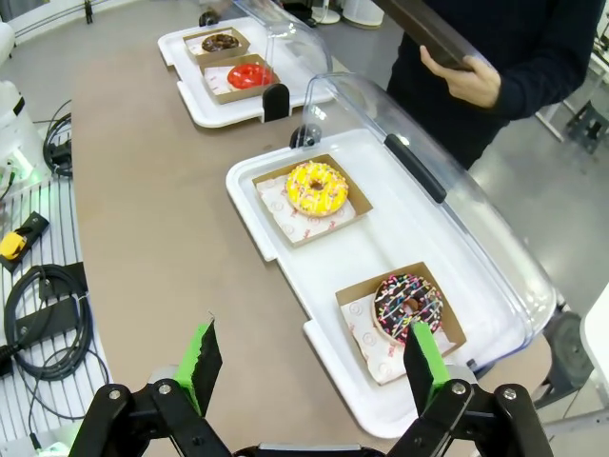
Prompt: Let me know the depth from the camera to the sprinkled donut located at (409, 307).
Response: Around 42.2 centimeters.

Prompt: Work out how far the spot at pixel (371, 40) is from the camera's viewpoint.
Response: Around 279.6 centimeters.

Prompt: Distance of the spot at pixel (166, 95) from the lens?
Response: Around 66.3 centimeters.

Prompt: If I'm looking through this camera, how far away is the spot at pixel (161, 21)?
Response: Around 266.9 centimeters.

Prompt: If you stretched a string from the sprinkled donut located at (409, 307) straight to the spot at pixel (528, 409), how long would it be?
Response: Around 35.6 centimeters.

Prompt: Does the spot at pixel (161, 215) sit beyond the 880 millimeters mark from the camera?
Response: No.

